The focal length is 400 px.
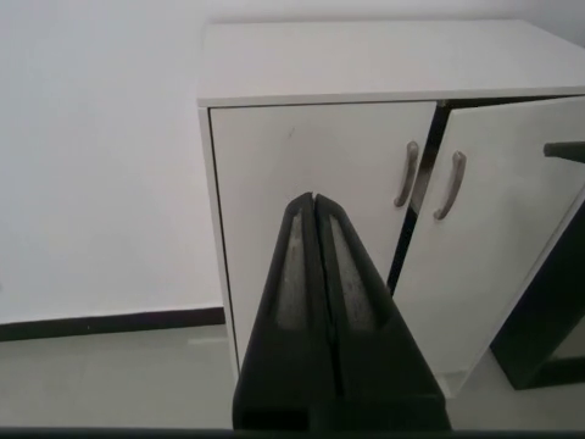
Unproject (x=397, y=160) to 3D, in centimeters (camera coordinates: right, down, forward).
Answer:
(13.1, -7.4, 50.5)

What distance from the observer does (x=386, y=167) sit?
0.510 metres

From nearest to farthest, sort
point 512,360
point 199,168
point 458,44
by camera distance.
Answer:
point 458,44 → point 199,168 → point 512,360

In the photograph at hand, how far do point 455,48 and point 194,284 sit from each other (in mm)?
796

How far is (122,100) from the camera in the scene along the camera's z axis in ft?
2.333

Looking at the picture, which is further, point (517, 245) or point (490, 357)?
point (490, 357)

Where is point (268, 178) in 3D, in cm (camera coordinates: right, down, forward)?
(-2.9, -4.9, 48.6)

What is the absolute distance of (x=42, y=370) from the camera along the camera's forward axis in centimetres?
103.1

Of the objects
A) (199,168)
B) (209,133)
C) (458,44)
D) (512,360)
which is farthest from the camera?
(512,360)

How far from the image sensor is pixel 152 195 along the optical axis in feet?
2.774

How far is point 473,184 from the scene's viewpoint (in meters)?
0.555

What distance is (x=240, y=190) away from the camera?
488mm

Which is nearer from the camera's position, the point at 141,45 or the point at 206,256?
the point at 141,45

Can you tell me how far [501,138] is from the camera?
509 mm

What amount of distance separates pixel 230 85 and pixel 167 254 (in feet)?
2.035

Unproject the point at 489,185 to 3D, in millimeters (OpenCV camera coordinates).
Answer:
(271, -46, 560)

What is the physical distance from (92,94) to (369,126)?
512 mm

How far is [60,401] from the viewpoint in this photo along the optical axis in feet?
3.216

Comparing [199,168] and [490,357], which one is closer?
[199,168]

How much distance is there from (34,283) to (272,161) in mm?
824

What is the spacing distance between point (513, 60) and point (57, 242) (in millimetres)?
939

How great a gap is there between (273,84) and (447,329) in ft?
1.997

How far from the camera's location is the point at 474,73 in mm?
493
